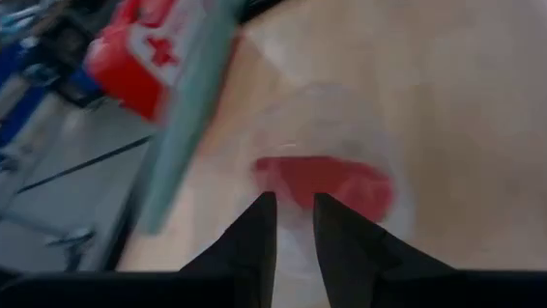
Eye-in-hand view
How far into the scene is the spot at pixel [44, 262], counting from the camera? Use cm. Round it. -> 223 cm
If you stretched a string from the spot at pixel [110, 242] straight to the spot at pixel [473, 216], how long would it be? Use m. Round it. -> 0.41 m
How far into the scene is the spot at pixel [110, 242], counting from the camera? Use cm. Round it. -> 41 cm
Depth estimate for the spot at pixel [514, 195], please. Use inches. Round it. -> 8 in
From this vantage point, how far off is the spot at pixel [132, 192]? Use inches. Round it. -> 18 in
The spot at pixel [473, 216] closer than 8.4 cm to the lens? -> nope
